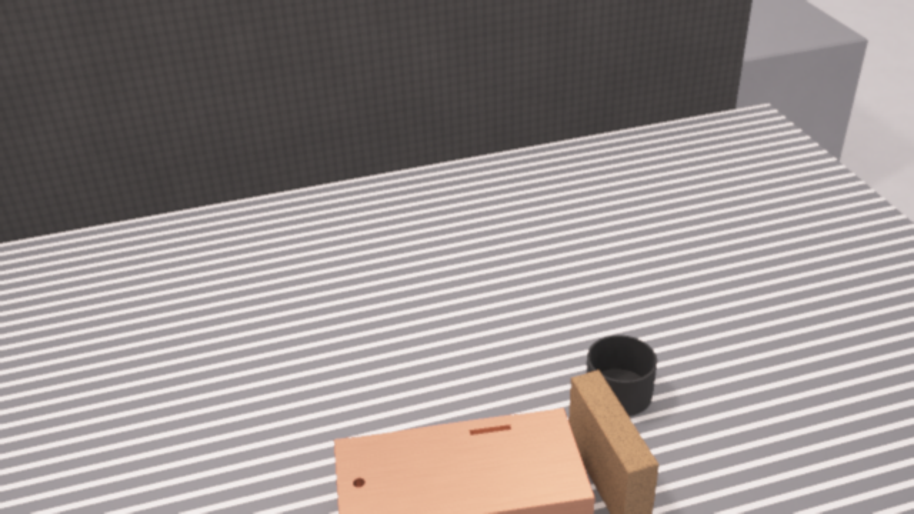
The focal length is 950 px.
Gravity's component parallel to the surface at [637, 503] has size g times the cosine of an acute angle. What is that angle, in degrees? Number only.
0
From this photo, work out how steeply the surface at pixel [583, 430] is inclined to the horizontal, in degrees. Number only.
90
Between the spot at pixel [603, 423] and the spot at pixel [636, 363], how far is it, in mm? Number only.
121
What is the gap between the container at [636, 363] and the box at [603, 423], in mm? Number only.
19
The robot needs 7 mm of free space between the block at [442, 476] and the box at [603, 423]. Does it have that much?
Yes.
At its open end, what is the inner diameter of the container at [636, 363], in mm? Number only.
46
